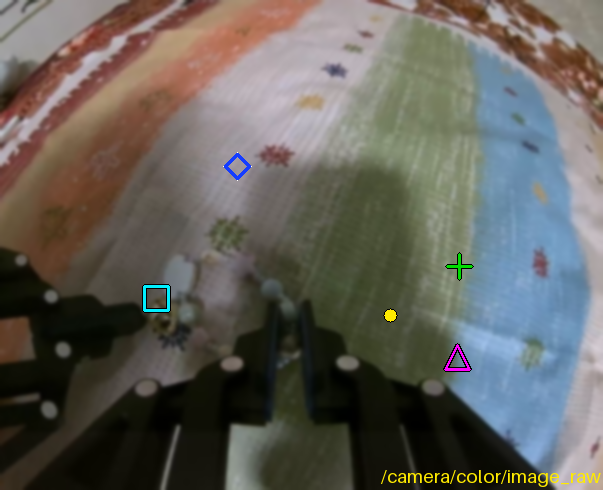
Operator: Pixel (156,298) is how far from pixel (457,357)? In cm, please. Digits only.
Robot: 15.7
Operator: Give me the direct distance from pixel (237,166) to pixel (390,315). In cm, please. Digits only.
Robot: 12.2
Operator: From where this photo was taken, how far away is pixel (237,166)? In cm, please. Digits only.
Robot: 16.2
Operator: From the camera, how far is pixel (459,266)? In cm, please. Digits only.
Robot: 13.5
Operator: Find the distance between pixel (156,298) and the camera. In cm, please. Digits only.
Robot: 12.8
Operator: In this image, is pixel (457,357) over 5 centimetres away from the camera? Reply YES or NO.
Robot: YES.
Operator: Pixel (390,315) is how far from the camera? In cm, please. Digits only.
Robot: 12.5
